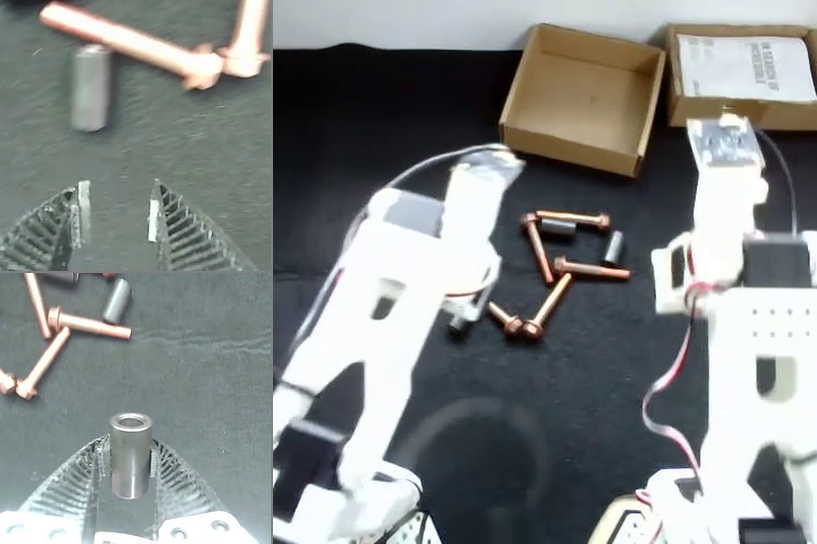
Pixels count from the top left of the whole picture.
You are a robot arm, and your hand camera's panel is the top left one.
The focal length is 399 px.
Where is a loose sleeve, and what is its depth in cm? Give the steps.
Position in the image: (91, 87)
Endpoints: (91, 44), (91, 132)
Apparent span = 132 - 44 = 88 px
Real span ~ 3.9 cm
Depth = focal length * real span / apparent span = 399 * 3.9 / 88 = 17.7 cm
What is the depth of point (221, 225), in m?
0.20
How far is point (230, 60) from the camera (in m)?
0.16
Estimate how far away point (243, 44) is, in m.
0.15
